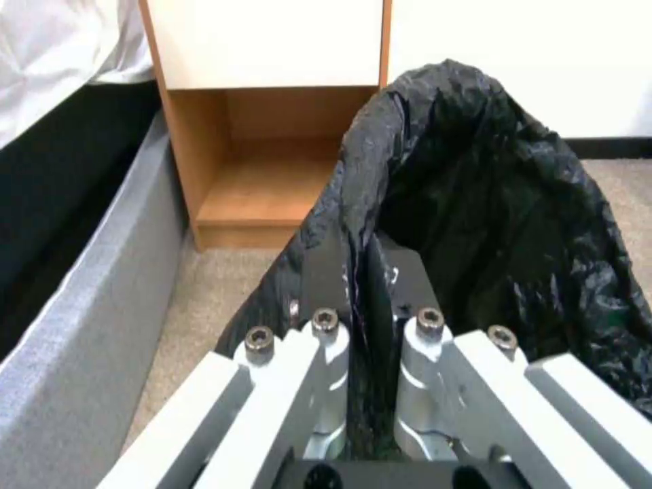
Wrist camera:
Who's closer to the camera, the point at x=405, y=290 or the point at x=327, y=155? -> point at x=405, y=290
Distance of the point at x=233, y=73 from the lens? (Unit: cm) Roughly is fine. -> 55
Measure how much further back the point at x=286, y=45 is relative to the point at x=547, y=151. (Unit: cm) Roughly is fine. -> 33
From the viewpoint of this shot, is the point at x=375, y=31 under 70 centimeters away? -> yes
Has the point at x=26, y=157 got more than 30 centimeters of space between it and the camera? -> yes
